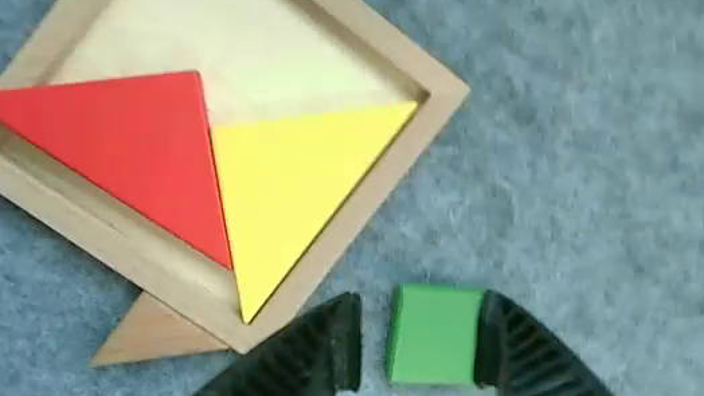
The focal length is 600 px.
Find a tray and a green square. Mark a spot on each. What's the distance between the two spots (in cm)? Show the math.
Tray: at (444, 89), depth ≈ 20.4 cm
Green square: at (435, 338), depth ≈ 21.3 cm
Gap in the image plane ≈ 8.7 cm
Depth gap = 21.3 − 20.4 = 0.9 cm
Total distance = √(gap in the image plane² + depth gap²) = √(8.7² + 0.9²) = 8.7 cm
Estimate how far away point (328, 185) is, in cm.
20.4
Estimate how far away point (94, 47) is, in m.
0.20
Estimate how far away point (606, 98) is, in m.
0.22
